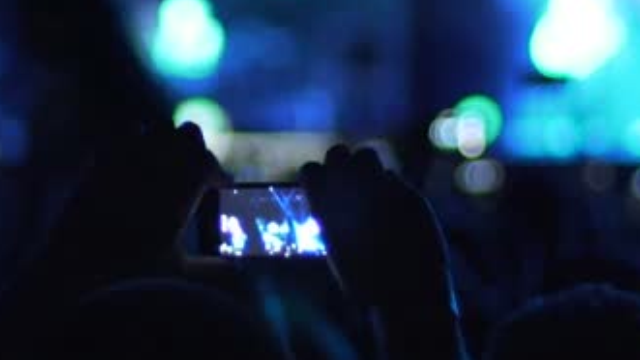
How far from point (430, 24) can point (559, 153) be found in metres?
2.21

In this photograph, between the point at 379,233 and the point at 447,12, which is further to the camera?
the point at 447,12

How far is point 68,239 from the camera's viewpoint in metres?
1.60

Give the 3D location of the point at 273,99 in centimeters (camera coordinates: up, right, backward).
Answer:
(109, -63, -1674)

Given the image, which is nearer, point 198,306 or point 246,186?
point 198,306

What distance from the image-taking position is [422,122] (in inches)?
289

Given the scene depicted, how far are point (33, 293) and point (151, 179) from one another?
24 cm

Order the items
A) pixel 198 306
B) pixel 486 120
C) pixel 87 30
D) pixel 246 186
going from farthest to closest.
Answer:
pixel 486 120 → pixel 87 30 → pixel 246 186 → pixel 198 306

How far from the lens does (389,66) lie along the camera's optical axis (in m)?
15.9

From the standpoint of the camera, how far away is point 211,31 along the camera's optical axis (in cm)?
1705

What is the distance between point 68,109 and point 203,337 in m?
2.27

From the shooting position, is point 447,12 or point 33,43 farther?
point 447,12

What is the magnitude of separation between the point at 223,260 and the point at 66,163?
155 centimetres

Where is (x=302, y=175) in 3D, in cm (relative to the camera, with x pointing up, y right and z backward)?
(1, -2, -153)

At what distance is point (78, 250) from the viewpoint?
1598 mm

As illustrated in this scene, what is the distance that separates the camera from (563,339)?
6.22 feet

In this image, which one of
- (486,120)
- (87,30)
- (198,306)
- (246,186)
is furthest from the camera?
(486,120)

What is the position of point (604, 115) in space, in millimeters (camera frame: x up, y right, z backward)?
(721, 3145, -13785)

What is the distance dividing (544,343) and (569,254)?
1.06m

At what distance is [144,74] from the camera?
140 inches

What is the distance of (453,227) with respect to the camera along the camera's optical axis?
4.33 meters

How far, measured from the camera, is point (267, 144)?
15.8m

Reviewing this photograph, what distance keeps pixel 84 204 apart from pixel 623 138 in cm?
1276
